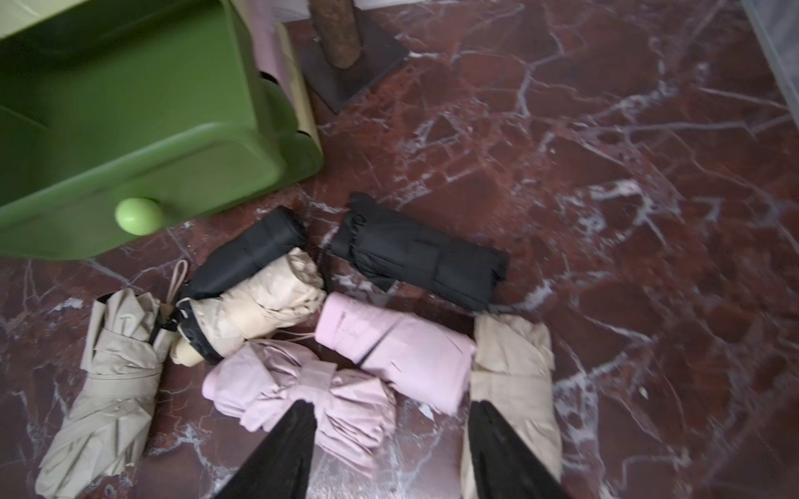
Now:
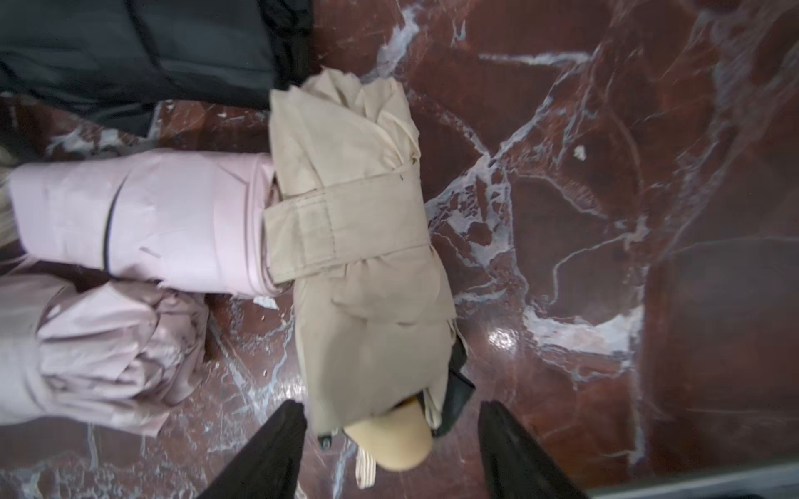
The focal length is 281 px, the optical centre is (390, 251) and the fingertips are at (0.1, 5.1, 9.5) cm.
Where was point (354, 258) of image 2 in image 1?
[518, 416]
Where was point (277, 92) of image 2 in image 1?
[492, 319]
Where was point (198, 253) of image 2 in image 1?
[424, 377]
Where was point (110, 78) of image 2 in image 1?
[399, 273]
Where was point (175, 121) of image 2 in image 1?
[404, 290]
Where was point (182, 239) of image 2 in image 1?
[418, 367]
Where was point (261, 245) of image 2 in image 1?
[462, 387]
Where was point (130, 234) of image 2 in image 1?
[388, 353]
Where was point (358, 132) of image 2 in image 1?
[531, 353]
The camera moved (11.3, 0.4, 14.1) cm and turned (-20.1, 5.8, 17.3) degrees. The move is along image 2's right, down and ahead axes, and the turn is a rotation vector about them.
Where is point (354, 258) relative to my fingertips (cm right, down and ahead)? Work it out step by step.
Match in image 1: (518, 416)
Lens distortion: small
Without the rotation = (518, 416) rotated by (20.1, -5.8, -17.3) degrees = (497, 266)
Shift in x = 497 - 354 = 143 px
Pixels from centre = 497 - 390 = 107 px
Depth = (focal length * move right - pixels from centre * move ahead) / shift = (281 * 11.3 - 107 * 14.1) / 143 = (3175.3 - 1508.7) / 143 = 1666.6 / 143 = 11.7 cm
Right of the camera = (x - centre x) * depth / focal length = (354 - 390) * 11.7 / 281 = -1.5 cm
Down from the camera = (y - centre y) * depth / focal length = (258 - 251) * 11.7 / 281 = 0.3 cm
Offset = (right, down, depth) - fingertips = (-1.5, 0.3, 11.7) - (0.1, 5.1, 9.5) = (-1.6, -4.8, 2.2) cm
If I closed now, would that point be between the fingertips? no
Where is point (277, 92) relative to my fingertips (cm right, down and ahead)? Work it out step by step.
Match in image 1: (492, 319)
Lens distortion: small
Without the rotation = (492, 319) rotated by (20.1, -5.8, -17.3) degrees = (461, 192)
Shift in x = 461 - 277 = 184 px
Pixels from centre = 461 - 390 = 71 px
Depth = (focal length * move right - pixels from centre * move ahead) / shift = (281 * 11.3 - 71 * 14.1) / 184 = (3175.3 - 1001.1) / 184 = 2174.2 / 184 = 11.8 cm
Right of the camera ~ -4.7 cm
Down from the camera ~ -6.2 cm
Offset = (right, down, depth) - fingertips = (-4.7, -6.2, 11.8) - (0.1, 5.1, 9.5) = (-4.8, -11.3, 2.3) cm
If I closed now, would that point be between the fingertips? no
